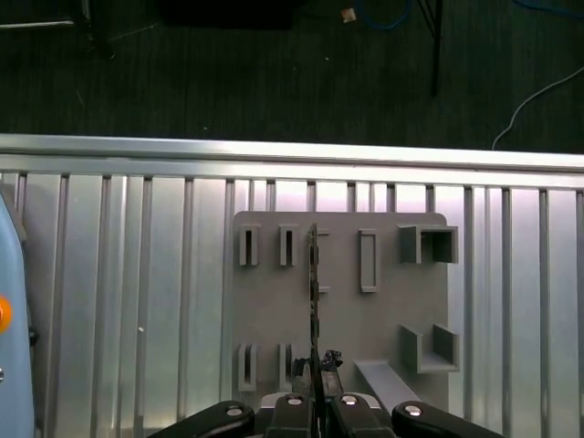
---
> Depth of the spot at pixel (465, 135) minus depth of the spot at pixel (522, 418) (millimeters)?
853
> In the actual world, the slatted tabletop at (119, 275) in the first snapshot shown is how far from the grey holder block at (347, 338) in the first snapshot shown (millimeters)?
225
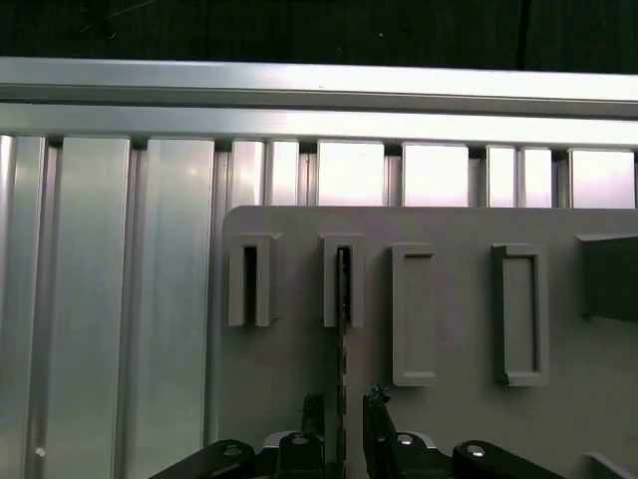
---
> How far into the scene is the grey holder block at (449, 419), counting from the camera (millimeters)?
172
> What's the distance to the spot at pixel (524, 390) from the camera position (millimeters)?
173
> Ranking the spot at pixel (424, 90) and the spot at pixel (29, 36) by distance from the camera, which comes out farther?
spot at pixel (29, 36)
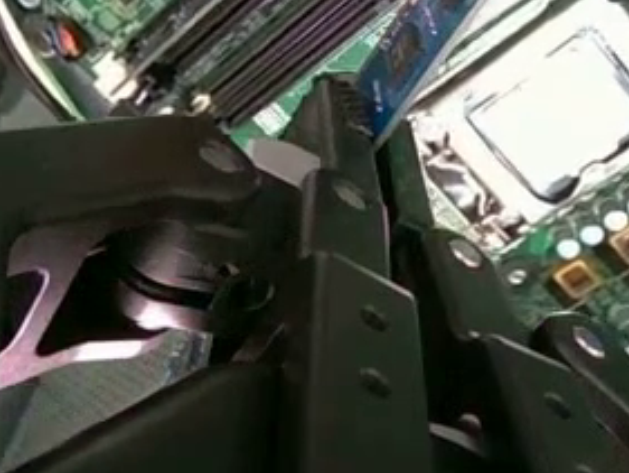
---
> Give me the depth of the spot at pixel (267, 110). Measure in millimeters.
237
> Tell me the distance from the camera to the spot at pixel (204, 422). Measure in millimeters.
81
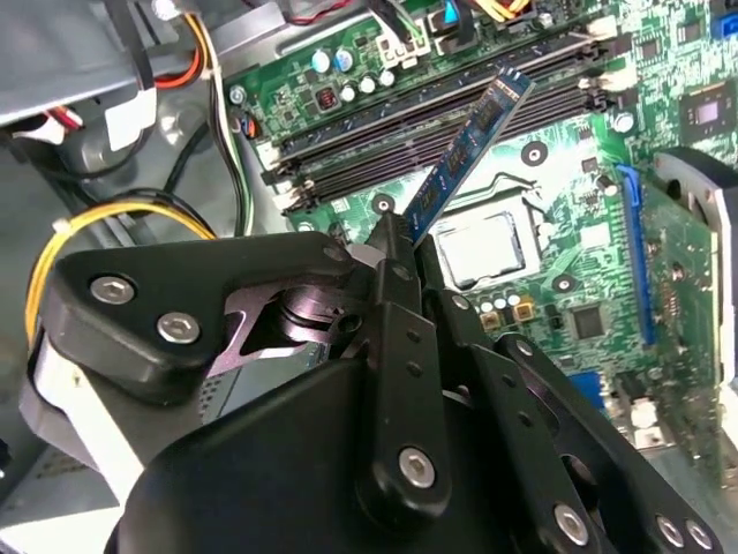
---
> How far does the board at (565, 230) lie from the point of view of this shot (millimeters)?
229
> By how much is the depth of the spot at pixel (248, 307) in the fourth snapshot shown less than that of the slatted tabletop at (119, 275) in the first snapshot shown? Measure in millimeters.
244
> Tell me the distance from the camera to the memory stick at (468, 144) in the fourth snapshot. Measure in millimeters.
144
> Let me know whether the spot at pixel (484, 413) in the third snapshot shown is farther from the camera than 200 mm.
nope
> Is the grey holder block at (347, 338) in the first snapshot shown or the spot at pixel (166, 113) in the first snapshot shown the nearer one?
grey holder block at (347, 338) in the first snapshot shown
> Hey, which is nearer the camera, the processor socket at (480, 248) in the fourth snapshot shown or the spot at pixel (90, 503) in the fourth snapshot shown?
spot at pixel (90, 503) in the fourth snapshot shown
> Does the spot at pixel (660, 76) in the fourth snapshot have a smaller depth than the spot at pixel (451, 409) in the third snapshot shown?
nope
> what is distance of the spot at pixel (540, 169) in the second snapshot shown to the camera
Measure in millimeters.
185
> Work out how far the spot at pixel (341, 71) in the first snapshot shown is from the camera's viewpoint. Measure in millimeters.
1192
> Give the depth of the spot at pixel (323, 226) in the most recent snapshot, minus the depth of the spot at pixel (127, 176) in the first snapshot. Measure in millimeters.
-107
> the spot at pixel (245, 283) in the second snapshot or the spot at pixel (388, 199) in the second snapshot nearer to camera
spot at pixel (245, 283) in the second snapshot
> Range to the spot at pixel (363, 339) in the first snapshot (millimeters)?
344
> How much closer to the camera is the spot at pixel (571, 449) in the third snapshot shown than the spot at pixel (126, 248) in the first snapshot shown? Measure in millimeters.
254
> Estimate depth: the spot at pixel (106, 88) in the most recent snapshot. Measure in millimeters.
132
